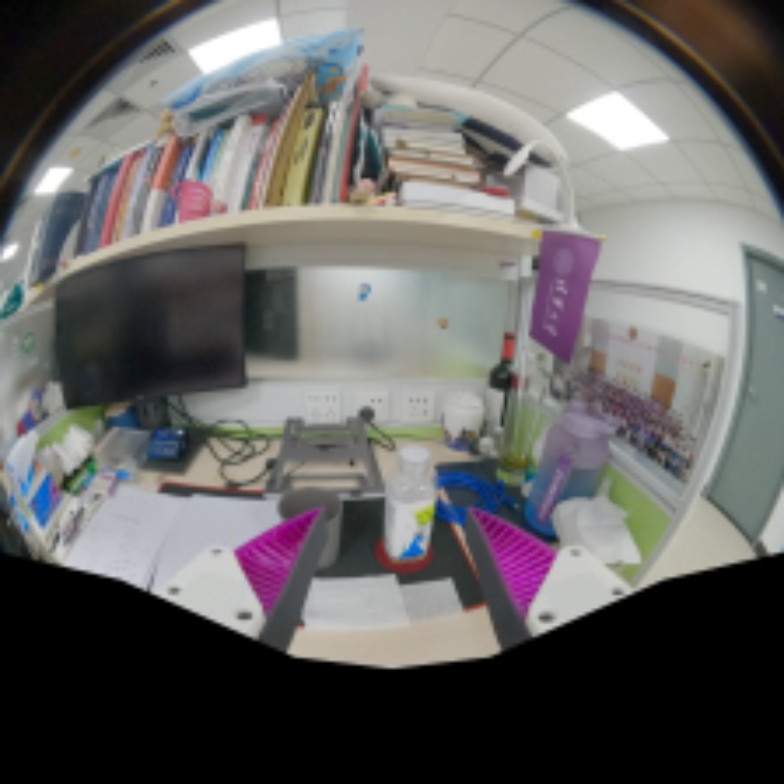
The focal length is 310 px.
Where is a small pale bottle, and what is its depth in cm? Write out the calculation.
Position in the image: (411, 512)
Opposite edges: (385, 502), (434, 506)
Apparent size = √((434 − 385)² + (506 − 502)²) = 49 px
Real size ≈ 6.1 cm
Distance = focal length × real size ÷ apparent size = 310 × 6.1 ÷ 49 = 38.6 cm
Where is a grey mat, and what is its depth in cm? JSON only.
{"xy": [372, 603], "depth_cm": 32.1}
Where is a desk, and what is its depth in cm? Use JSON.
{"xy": [379, 642], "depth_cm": 26.6}
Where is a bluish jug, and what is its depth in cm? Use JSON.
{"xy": [579, 449], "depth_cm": 37.9}
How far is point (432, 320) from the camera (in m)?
0.719
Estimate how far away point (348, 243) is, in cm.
62.1
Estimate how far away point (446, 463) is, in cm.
66.9
